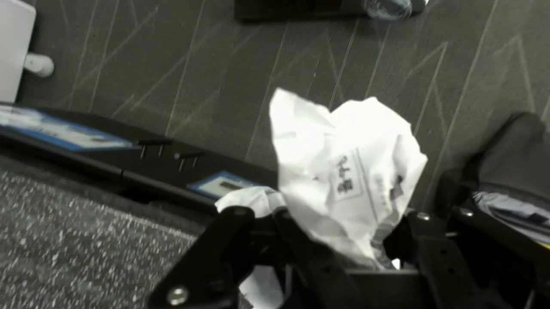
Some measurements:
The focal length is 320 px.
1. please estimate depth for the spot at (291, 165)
111mm
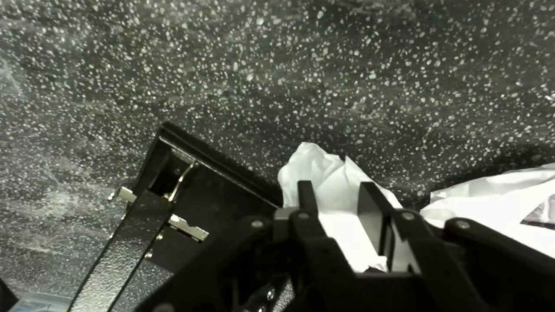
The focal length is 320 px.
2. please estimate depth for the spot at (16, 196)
296mm
